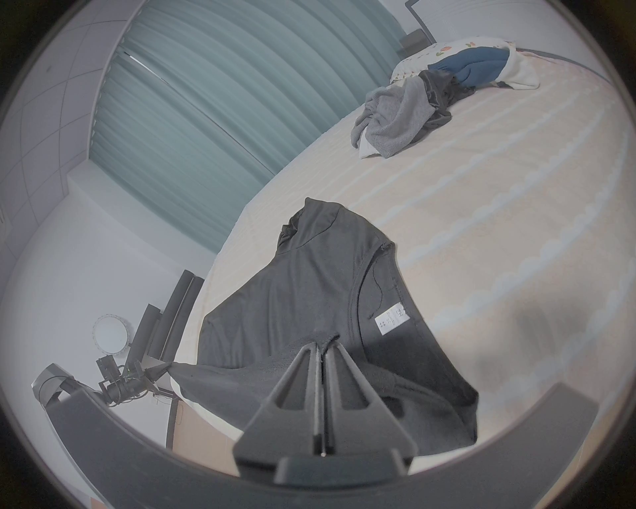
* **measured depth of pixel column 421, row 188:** 21.2 cm
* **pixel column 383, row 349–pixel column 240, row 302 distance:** 35.7 cm
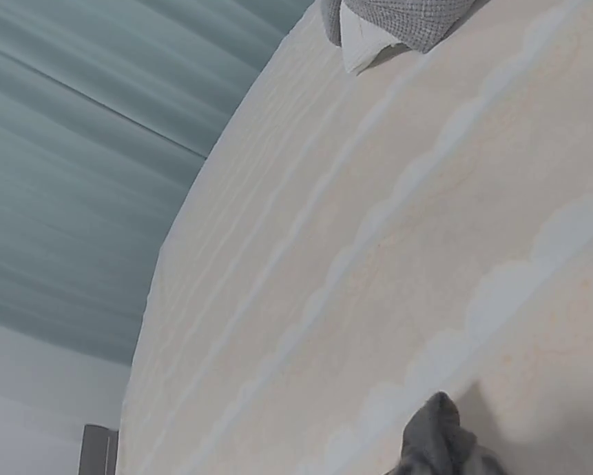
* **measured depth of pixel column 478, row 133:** 12.3 cm
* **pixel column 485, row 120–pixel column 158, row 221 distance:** 177.0 cm
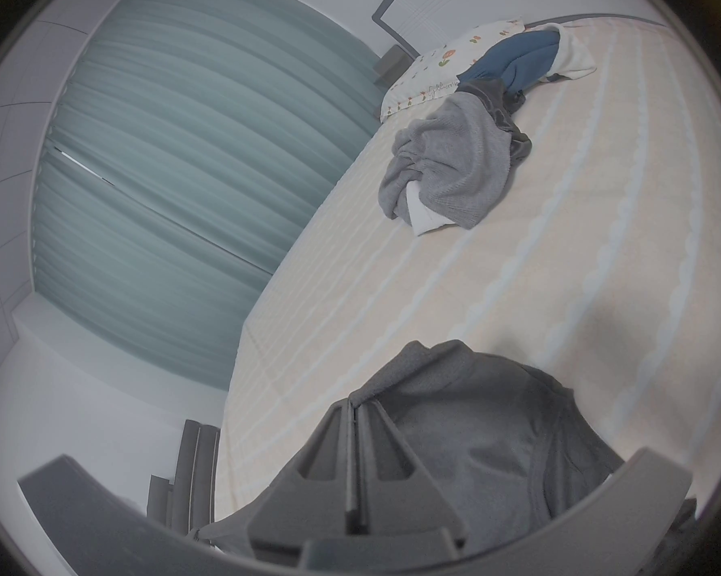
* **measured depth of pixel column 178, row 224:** 109.1 cm
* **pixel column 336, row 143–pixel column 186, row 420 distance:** 270.5 cm
